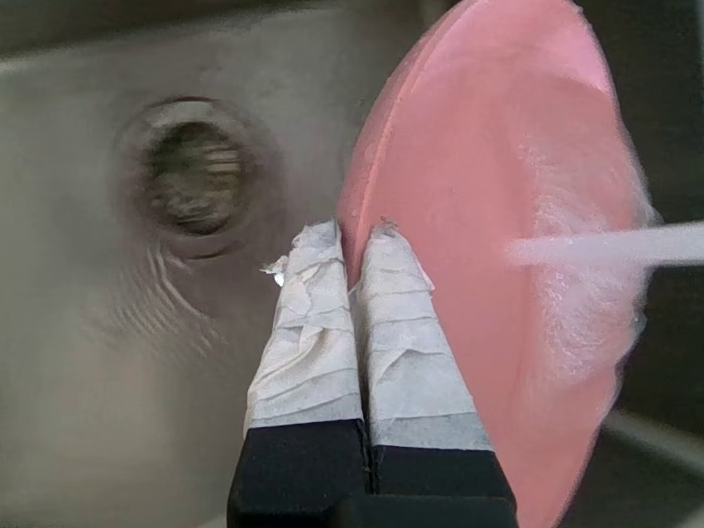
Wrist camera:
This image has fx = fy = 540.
- The surface at (277, 31) from the surface at (183, 203), distance?
- 15.6 cm
- The surface at (238, 226) from the surface at (209, 261), distance?
- 3.6 cm
- The surface at (339, 160) from the surface at (91, 153), distance?
- 19.6 cm
